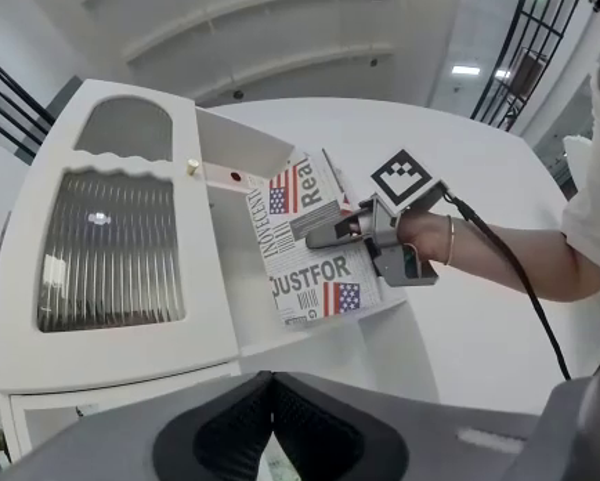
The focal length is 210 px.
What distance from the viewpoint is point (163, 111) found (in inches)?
15.98

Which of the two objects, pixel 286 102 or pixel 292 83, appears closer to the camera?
pixel 286 102

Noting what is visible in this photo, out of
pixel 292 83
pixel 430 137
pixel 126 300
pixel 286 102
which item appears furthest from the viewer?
pixel 292 83

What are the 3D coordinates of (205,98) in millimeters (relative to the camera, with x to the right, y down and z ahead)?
(-1759, -2912, 3595)

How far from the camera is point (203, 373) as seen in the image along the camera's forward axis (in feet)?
0.68

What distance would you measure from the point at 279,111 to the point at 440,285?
1.64 metres

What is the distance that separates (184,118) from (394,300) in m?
0.80

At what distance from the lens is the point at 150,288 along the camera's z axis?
0.21 metres

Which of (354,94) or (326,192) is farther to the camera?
(354,94)

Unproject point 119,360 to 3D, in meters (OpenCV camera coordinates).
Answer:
(-0.186, 0.121, 0.145)

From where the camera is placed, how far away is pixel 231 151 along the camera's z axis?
0.67 metres

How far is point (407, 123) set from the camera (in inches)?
56.05

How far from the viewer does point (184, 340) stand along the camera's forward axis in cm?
20.3

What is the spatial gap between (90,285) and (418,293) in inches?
36.36

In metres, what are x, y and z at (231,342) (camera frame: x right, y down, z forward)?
(-0.087, 0.132, 0.241)

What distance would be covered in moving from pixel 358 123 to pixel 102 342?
170.2cm

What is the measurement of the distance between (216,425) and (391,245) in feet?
0.82

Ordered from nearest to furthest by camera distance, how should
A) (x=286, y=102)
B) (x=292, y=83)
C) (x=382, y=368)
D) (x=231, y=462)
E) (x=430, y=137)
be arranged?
(x=231, y=462) < (x=382, y=368) < (x=430, y=137) < (x=286, y=102) < (x=292, y=83)

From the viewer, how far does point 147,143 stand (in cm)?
32.6

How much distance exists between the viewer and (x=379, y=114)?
1.50 m

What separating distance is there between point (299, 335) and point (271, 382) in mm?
268

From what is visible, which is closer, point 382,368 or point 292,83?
point 382,368

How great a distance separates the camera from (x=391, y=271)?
25.3 centimetres
